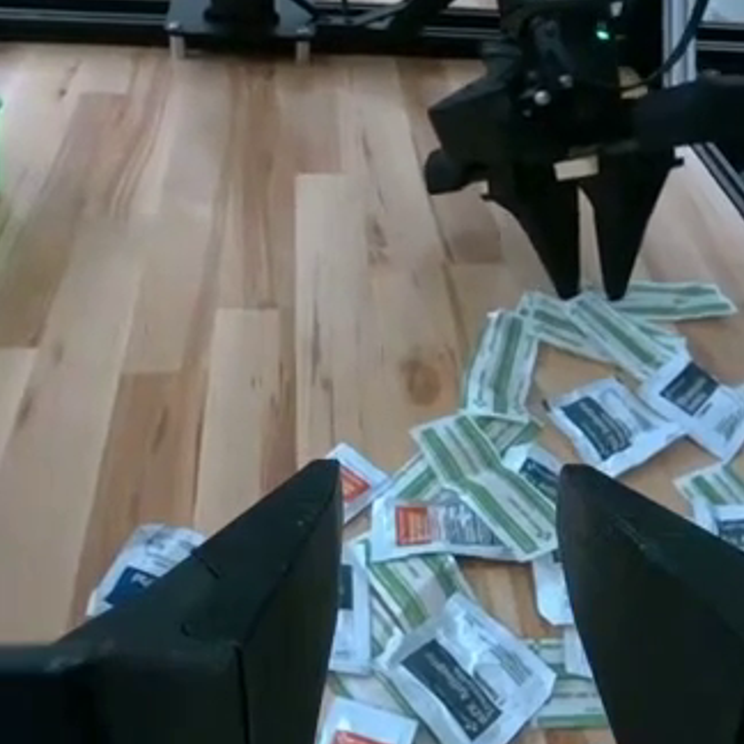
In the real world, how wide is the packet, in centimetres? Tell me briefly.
Something like 4.7 centimetres.
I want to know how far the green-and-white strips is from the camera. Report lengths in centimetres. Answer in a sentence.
Its depth is about 44.2 centimetres.
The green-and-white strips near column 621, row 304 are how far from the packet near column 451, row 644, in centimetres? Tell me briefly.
Estimated: 24.3 centimetres.
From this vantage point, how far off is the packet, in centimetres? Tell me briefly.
28.4 centimetres or so.
